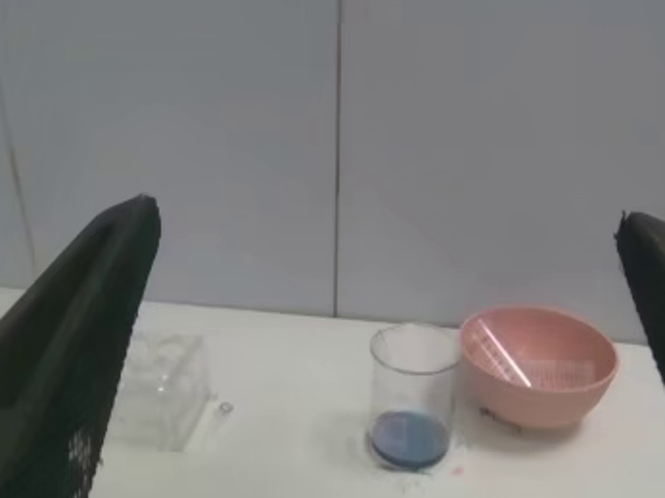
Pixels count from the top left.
closer one (the spot at pixel [470, 110], the spot at pixel [589, 458]) - The spot at pixel [589, 458]
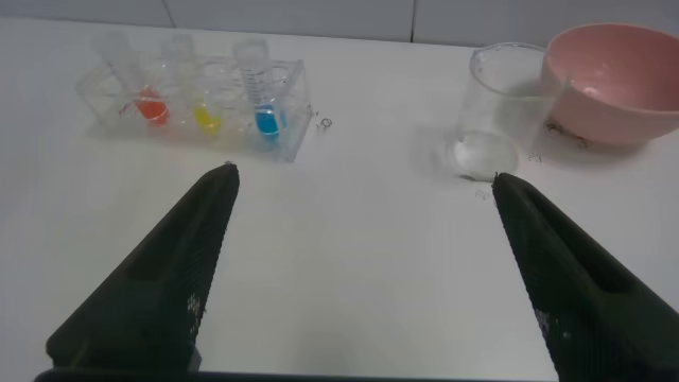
closer one (the spot at pixel [45, 169], the spot at pixel [343, 362]) - The spot at pixel [343, 362]
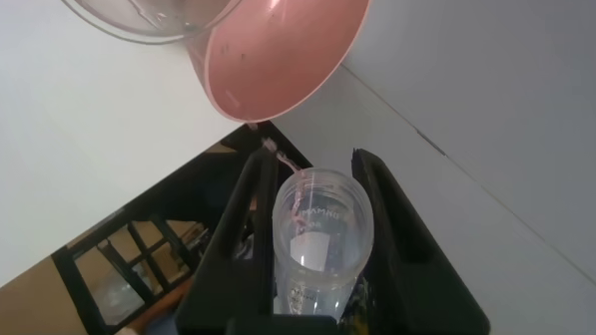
closer one (the spot at pixel [94, 23], the spot at pixel [160, 328]) - The spot at pixel [94, 23]
